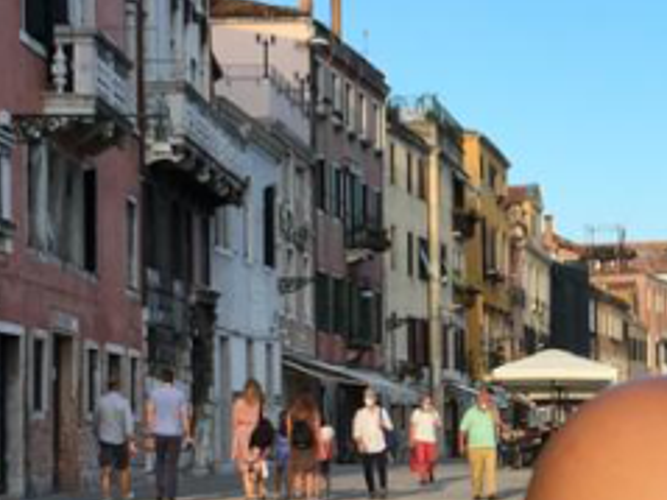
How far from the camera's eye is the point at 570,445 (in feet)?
4.62

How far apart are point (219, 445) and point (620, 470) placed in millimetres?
35962

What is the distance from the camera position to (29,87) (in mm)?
25115

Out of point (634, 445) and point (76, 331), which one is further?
point (76, 331)

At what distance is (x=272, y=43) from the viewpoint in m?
44.5

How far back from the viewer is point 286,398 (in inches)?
1716

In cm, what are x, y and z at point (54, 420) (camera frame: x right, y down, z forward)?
(-365, 228, 2623)

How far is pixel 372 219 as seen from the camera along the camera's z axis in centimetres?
5070

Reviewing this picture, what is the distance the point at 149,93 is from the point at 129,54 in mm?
901

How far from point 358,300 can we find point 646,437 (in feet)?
159

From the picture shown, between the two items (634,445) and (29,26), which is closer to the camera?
(634,445)

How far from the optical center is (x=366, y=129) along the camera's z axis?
51.2m

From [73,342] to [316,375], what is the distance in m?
17.7

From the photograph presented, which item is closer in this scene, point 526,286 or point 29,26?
point 29,26

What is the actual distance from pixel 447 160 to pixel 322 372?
698 inches

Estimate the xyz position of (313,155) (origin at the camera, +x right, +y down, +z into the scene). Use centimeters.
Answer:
(-41, -222, 4578)

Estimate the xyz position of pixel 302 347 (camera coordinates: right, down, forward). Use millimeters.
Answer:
(-674, 2247, 44472)

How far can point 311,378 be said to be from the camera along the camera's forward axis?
4466 centimetres

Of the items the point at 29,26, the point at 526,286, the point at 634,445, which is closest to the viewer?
the point at 634,445

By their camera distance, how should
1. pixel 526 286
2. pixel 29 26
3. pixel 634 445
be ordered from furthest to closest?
pixel 526 286 → pixel 29 26 → pixel 634 445

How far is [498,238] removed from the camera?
68752 mm

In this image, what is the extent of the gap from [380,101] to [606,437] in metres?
51.1

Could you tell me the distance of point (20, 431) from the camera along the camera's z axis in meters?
24.2
